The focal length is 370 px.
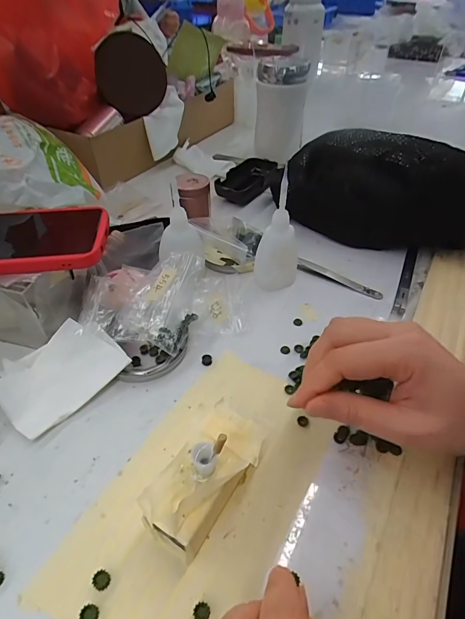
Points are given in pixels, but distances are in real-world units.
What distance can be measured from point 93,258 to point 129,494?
0.569 feet

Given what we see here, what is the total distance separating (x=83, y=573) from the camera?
0.207 m

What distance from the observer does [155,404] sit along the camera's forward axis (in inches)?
11.24

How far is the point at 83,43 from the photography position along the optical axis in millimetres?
448

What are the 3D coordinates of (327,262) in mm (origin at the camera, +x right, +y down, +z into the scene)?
(105, -52, 406)

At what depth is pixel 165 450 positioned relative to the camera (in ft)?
0.850

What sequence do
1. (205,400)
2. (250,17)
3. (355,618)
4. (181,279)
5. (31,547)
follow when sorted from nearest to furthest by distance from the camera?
(355,618) < (31,547) < (205,400) < (181,279) < (250,17)

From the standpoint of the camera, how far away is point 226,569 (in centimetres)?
21.0

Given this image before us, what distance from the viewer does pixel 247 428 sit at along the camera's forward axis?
0.772 feet

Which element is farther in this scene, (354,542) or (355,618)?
(354,542)

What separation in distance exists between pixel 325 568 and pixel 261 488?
0.178ft

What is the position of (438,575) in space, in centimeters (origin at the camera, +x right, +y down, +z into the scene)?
(11.6, 15.0, 20.8)

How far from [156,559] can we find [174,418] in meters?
0.090

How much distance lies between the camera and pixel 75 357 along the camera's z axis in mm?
299

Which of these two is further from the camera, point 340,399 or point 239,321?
point 239,321

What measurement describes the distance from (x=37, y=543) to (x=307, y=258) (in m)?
0.335

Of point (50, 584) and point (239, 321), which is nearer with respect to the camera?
point (50, 584)

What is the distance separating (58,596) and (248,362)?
19.2 cm

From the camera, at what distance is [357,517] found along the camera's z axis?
228 millimetres

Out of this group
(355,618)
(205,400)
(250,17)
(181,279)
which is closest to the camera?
(355,618)

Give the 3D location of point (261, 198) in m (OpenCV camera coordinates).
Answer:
(0.041, -0.157, 0.524)

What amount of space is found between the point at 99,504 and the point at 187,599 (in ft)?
0.251

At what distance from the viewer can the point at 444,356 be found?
8.23 inches
